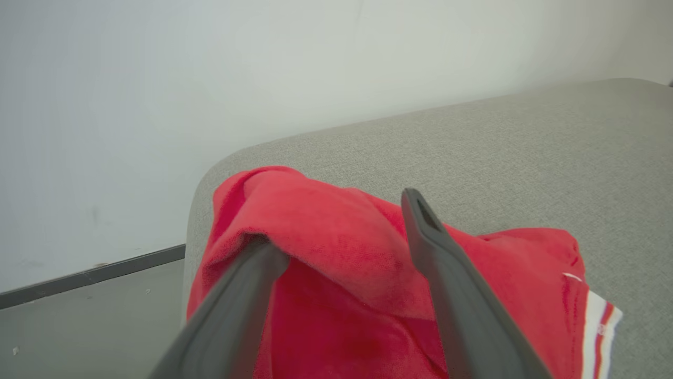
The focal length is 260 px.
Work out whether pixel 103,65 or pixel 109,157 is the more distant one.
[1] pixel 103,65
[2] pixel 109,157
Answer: [2] pixel 109,157
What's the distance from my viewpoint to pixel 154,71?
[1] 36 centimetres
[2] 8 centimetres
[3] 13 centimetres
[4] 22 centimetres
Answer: [1] 36 centimetres
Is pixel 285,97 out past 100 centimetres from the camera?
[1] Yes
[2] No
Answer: [2] No
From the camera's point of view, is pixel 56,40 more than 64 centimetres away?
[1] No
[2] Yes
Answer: [1] No
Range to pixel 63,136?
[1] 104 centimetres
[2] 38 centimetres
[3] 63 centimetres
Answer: [2] 38 centimetres
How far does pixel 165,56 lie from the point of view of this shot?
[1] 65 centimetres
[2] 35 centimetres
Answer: [2] 35 centimetres
